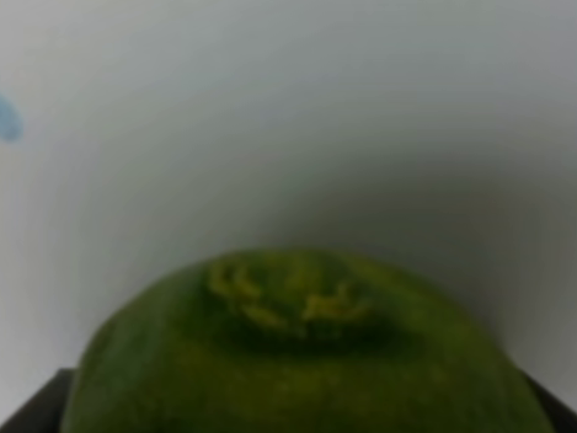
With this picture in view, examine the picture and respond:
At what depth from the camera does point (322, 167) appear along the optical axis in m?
0.115

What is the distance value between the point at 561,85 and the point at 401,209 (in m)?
0.029

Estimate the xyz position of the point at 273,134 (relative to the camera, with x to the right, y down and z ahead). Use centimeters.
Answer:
(-0.2, -1.3, 11.3)

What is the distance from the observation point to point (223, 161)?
0.116 m

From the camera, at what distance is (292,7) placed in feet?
0.346

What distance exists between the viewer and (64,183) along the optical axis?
4.68 inches

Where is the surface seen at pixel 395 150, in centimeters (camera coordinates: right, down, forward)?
(1.6, -1.0, 11.3)

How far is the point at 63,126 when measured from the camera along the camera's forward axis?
0.377 feet

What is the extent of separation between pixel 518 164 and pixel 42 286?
0.081 metres

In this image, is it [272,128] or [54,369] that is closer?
[272,128]

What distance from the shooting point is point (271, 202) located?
4.64 inches

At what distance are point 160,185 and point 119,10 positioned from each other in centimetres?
2.7

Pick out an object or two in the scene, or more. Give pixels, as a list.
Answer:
- fruit (309, 396)

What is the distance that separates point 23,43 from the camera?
0.110 meters

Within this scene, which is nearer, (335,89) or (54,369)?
(335,89)

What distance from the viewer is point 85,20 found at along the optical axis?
0.108m
